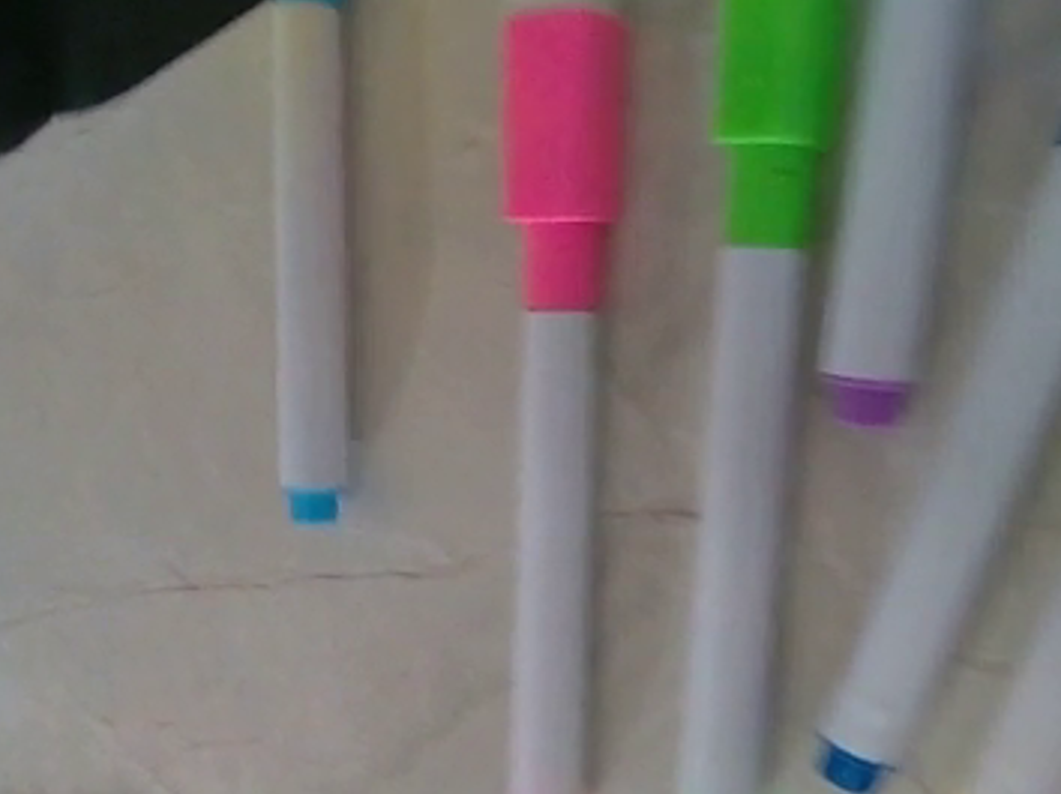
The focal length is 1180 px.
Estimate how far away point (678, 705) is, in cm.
15.6
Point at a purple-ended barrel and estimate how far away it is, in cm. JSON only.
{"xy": [906, 118], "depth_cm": 12.0}
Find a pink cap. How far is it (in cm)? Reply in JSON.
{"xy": [567, 118], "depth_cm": 13.9}
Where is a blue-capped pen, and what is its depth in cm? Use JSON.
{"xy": [1020, 417], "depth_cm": 11.9}
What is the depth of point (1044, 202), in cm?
11.6
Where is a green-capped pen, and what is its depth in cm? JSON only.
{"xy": [735, 507], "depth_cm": 14.1}
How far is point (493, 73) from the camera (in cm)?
15.5
